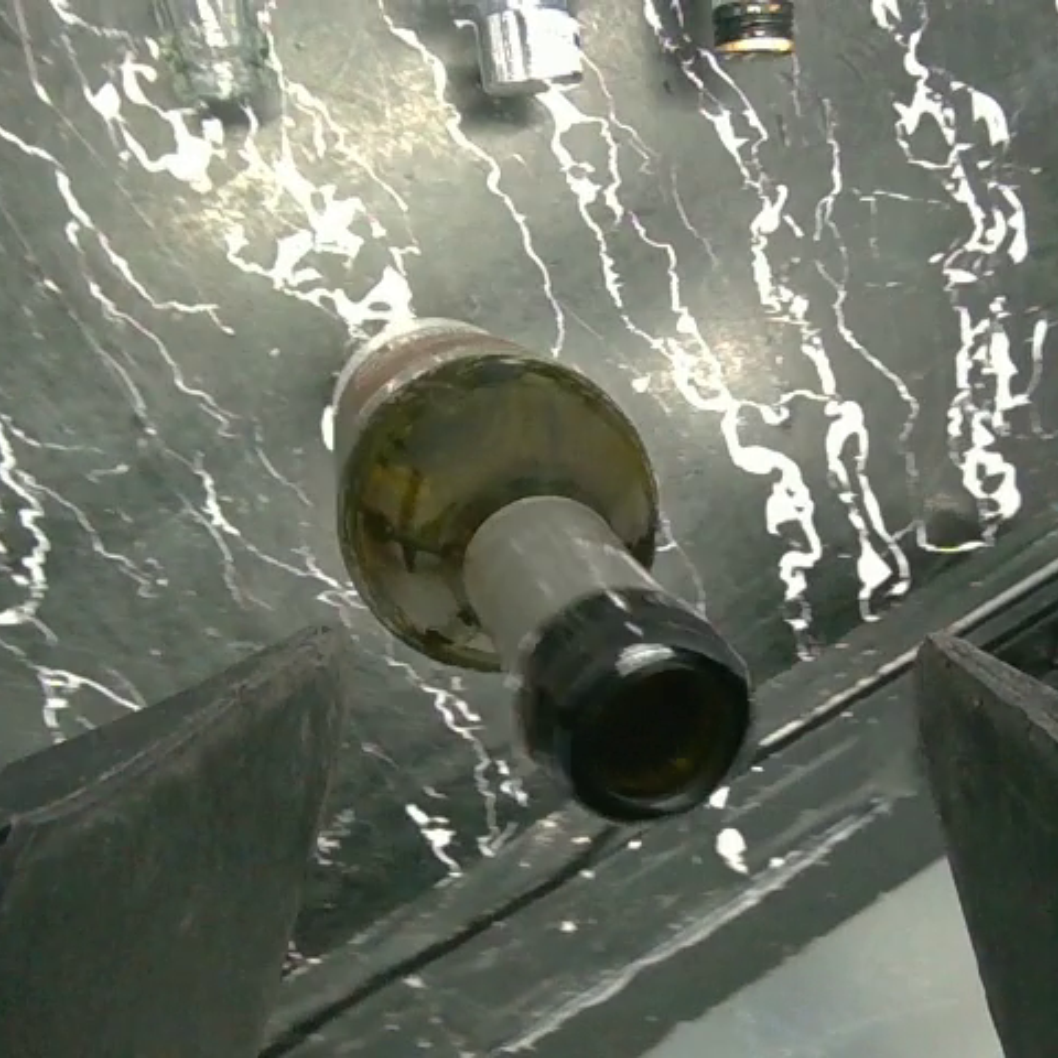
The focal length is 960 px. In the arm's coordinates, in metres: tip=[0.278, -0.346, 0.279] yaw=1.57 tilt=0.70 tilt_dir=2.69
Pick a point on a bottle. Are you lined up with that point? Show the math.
Bottle: at (468, 497)
Going straight down, the gripper lands at: (626, 651)
Offset right in the picture ≈ -0.014 m
Offset up in the picture ≈ 0.013 m
Picture right, in the arm's axes = (cos(yaw), sin(yaw)) = (cos(1.57), sin(1.57)) = (0.001, 1.000)
Picture up, in the arm's axes = (-sin(yaw), cos(yaw)) = (-1.000, 0.001)
Move = offset right * picture right + offset up * picture up = -0.014 * (0.001, 1.000) + 0.013 * (-1.000, 0.001) = (-0.013, -0.014) m
Goal = tip + move = (0.278, -0.346) + (-0.013, -0.014) = (0.265, -0.360) m
Distance to move = sqrt((-0.013)^2 + (-0.014)^2) = 0.019 m
Lined up (within 0.02 m)? 0.019 < 0.02, so yes
